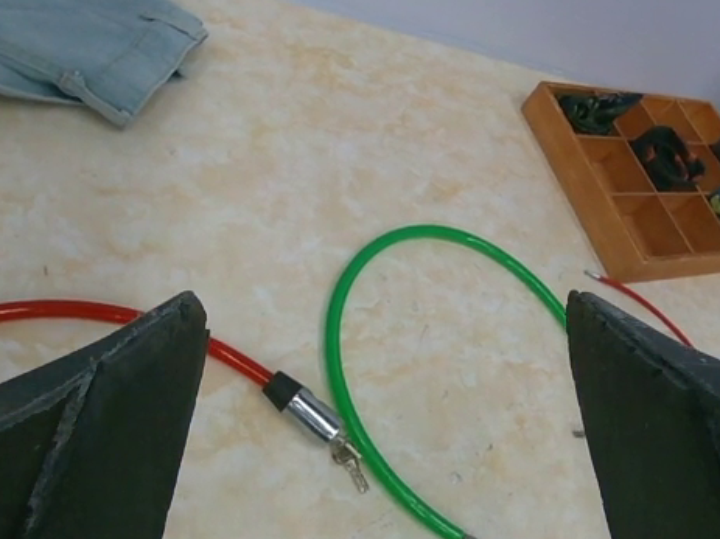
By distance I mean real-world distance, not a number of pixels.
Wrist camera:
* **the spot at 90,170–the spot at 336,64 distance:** 0.301 m
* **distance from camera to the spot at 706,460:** 0.083 m
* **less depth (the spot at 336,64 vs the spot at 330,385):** the spot at 330,385
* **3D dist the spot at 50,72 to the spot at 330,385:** 0.327 m
